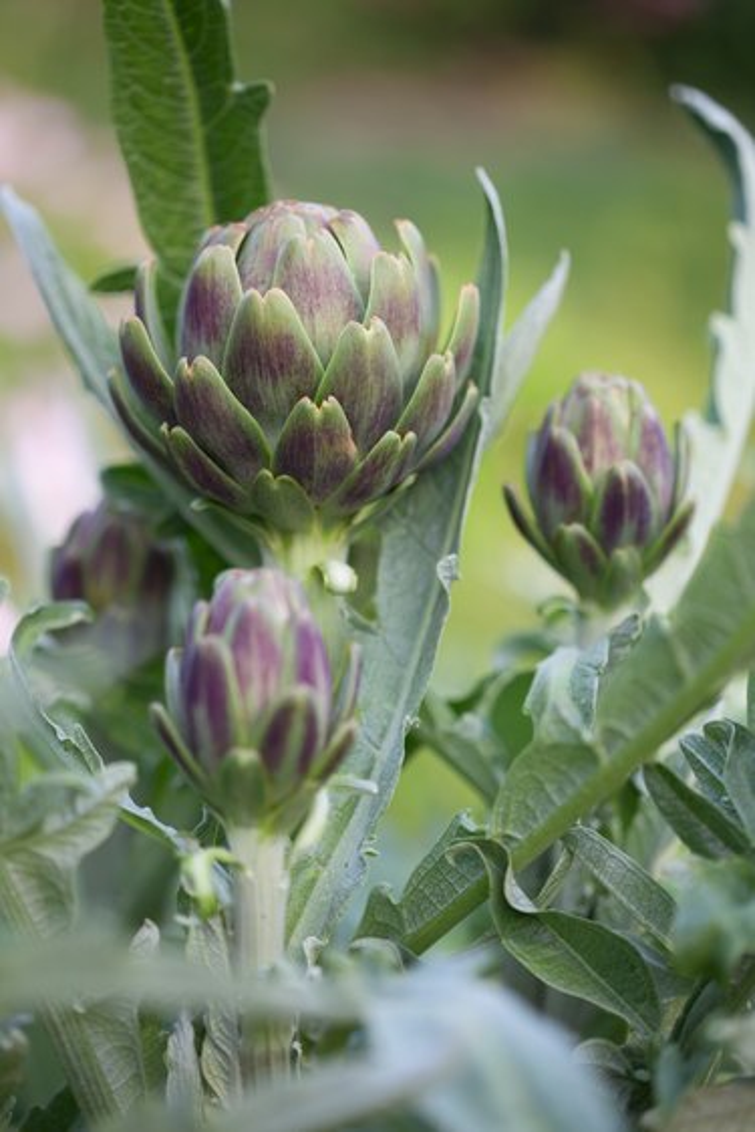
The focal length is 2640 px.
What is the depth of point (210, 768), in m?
0.59
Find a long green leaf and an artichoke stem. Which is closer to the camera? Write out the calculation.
Long green leaf: at (399, 633), depth ≈ 70.5 cm
Artichoke stem: at (260, 941), depth ≈ 61.3 cm
Comparison: 61.3 < 70.5
Closer to the camera: artichoke stem
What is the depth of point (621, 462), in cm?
71.5
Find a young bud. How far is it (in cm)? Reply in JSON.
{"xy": [258, 699], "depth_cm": 58.4}
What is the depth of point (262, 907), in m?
0.61
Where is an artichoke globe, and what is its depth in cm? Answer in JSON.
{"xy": [298, 367], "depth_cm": 65.3}
